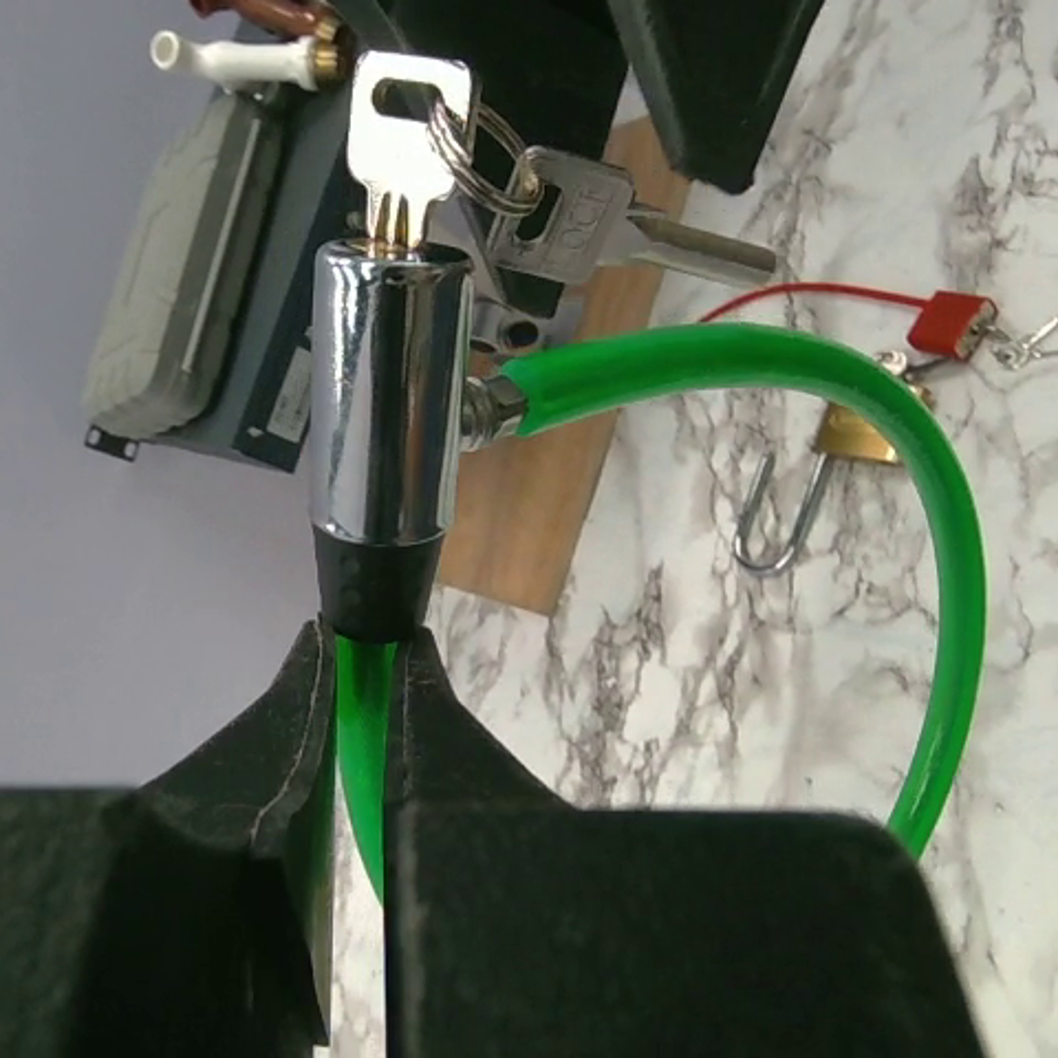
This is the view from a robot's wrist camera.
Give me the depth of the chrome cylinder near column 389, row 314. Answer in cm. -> Roughly 11.4 centimetres from the viewpoint.
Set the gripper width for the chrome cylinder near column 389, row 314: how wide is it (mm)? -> 22 millimetres
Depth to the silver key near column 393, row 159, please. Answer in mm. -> About 112 millimetres from the camera.
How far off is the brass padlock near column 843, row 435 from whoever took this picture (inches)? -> Its depth is about 20.0 inches.
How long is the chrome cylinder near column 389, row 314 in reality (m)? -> I'd put the chrome cylinder near column 389, row 314 at 0.041 metres.
